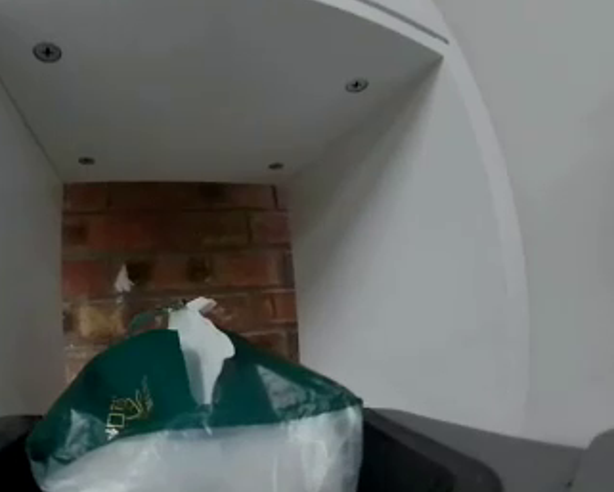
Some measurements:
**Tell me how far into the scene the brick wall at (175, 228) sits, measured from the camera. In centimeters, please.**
36.0

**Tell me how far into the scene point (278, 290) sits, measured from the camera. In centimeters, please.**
42.5

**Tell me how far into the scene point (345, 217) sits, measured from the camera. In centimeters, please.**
27.3

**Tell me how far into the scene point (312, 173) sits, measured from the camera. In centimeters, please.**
31.0

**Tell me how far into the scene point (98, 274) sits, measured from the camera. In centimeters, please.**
29.8

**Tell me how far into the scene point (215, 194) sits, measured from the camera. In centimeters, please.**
40.0

